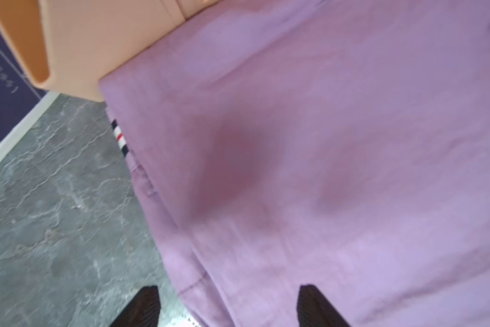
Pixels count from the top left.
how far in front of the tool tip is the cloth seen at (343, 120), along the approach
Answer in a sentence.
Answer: The approach depth from the fingertips to the cloth seen at (343, 120) is about 0.050 meters.
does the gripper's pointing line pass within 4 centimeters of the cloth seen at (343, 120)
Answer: No.
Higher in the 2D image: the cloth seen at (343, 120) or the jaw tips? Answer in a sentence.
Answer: In the 2D image, the cloth seen at (343, 120) appears higher than the jaw tips.
